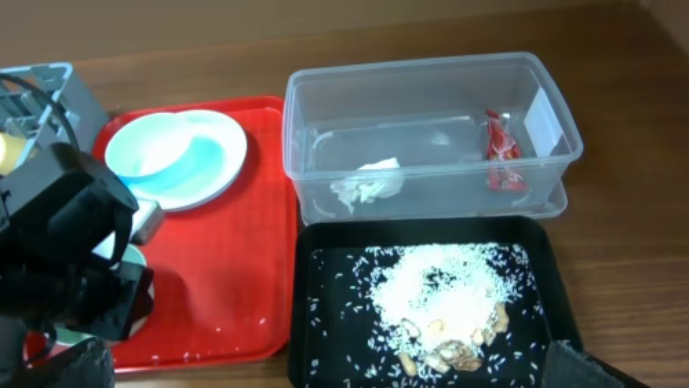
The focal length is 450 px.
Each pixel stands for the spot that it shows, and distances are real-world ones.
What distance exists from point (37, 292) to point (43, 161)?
0.09 metres

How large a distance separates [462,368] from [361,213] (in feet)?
0.66

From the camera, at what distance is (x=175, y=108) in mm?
699

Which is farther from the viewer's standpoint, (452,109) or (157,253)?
(452,109)

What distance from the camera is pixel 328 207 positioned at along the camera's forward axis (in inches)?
20.88

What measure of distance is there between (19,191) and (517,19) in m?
0.78

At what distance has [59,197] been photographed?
0.892ft

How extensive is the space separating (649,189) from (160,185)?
0.60 m

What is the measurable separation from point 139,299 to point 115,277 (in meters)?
0.03

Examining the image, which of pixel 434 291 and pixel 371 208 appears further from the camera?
pixel 371 208

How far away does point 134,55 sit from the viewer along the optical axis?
809 mm

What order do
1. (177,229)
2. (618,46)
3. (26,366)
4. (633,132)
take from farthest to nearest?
(618,46) → (633,132) → (177,229) → (26,366)

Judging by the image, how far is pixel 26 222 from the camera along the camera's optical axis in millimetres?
267

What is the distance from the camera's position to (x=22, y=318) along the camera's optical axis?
1.007 ft

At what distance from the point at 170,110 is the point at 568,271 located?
598 mm

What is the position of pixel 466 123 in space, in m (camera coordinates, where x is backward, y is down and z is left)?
(-0.623, -0.097, -0.167)

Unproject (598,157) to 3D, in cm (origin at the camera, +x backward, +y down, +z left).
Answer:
(-58.0, -4.6, -32.4)

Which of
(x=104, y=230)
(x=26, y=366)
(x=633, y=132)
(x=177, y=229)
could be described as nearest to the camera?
(x=104, y=230)

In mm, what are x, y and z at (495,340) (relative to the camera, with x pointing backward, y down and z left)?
(-438, 143, -146)

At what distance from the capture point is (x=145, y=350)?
458 millimetres

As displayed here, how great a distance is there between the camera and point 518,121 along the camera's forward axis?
1.946 feet

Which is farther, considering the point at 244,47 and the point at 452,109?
the point at 244,47

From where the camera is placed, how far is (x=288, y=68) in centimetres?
74.8
